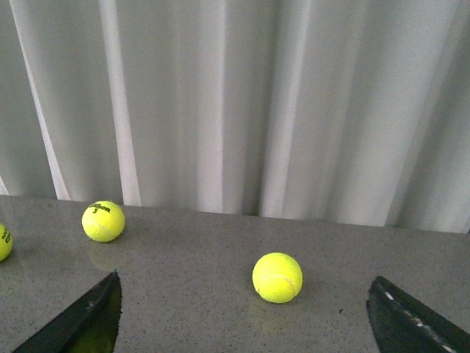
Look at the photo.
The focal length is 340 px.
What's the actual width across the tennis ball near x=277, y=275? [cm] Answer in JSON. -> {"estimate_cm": 6.5}
